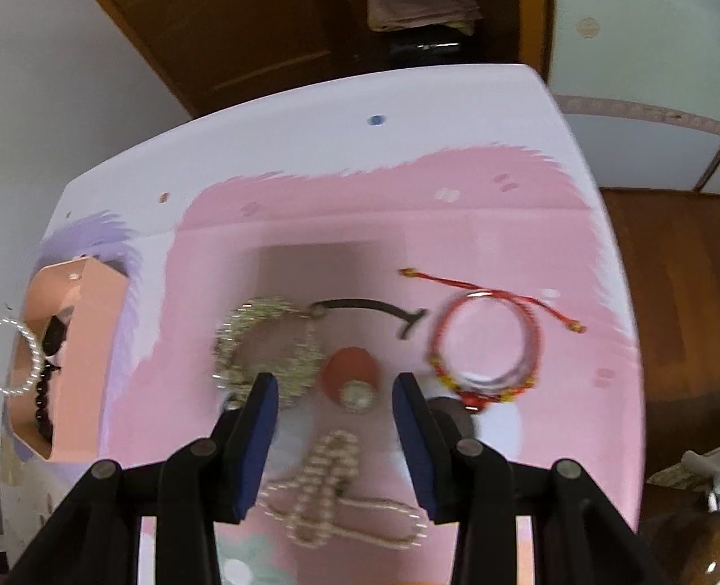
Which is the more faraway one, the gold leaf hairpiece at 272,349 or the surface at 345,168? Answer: surface at 345,168
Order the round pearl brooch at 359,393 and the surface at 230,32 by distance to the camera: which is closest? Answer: round pearl brooch at 359,393
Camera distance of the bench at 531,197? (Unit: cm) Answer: 20.3
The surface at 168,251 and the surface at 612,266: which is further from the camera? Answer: surface at 168,251
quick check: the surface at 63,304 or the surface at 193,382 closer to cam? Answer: surface at 193,382
